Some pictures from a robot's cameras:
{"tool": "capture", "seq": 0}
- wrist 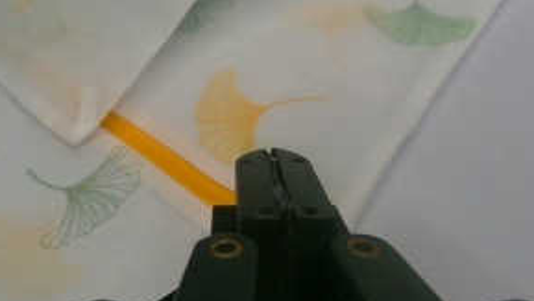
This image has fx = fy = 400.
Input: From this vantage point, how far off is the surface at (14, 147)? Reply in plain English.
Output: Maybe 19.1cm.
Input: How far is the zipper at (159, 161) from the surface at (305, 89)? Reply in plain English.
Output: Estimated: 7.8cm.
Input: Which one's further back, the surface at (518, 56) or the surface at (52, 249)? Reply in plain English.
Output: I'd go with the surface at (518, 56).
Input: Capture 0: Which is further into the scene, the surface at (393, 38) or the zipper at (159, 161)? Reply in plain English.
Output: It's the surface at (393, 38).
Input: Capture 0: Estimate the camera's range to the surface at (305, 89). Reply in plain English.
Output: 19.9cm.
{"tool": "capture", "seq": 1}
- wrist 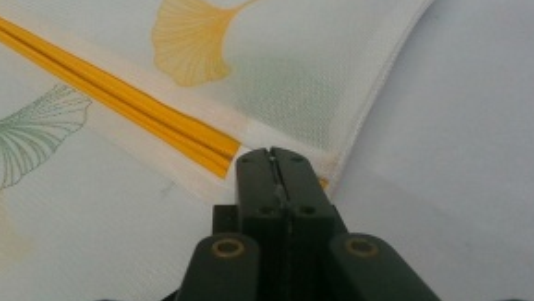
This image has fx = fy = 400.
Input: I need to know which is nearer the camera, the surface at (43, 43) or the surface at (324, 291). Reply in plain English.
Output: The surface at (324, 291) is closer to the camera.
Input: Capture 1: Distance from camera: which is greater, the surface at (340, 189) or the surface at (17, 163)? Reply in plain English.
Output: It would be the surface at (17, 163).
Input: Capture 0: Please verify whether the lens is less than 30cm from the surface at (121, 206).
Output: yes
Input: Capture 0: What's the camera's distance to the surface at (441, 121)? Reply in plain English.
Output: Its depth is about 18.4cm.
